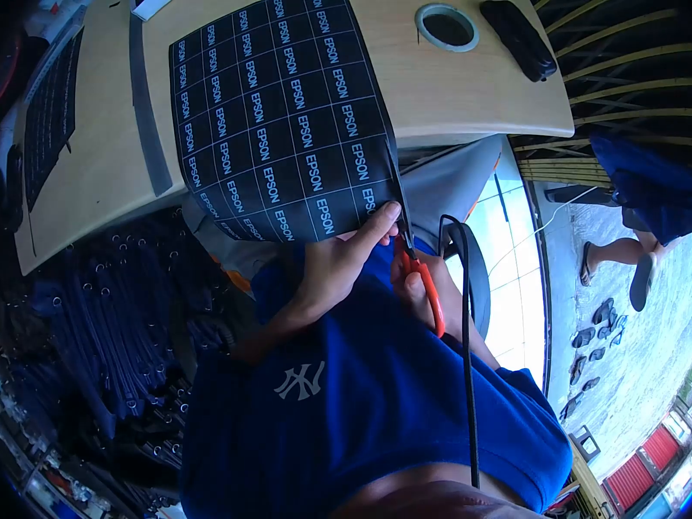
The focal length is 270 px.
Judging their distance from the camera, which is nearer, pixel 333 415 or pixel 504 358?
pixel 333 415

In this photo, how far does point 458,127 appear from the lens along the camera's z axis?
0.213 m

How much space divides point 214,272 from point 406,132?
76.5cm

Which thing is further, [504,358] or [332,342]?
[504,358]

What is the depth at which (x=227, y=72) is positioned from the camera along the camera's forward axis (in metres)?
0.199

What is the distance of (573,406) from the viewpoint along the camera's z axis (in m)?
1.325

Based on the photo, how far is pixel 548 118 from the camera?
196 mm

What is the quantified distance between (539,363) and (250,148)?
1710 mm

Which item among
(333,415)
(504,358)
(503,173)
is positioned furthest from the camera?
(504,358)

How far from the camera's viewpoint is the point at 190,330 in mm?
669

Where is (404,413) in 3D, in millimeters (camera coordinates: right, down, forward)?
(44, 119, 177)

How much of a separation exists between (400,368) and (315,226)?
151 mm

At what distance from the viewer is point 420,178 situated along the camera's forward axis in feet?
1.514

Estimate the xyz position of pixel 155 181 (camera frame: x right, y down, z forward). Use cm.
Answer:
(-21.2, -8.7, 23.0)

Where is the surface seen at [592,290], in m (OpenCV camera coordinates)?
(1.495, 0.188, 1.081)

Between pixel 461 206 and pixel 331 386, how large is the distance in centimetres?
41.9

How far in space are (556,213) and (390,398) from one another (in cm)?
126.4

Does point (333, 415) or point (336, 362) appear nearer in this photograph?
point (333, 415)

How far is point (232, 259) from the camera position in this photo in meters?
0.509

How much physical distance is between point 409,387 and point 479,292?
0.316m

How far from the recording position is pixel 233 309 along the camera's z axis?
62.8cm

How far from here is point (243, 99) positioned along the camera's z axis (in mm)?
208

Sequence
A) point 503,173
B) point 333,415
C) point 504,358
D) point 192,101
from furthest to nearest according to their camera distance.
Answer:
point 504,358 > point 503,173 > point 192,101 > point 333,415
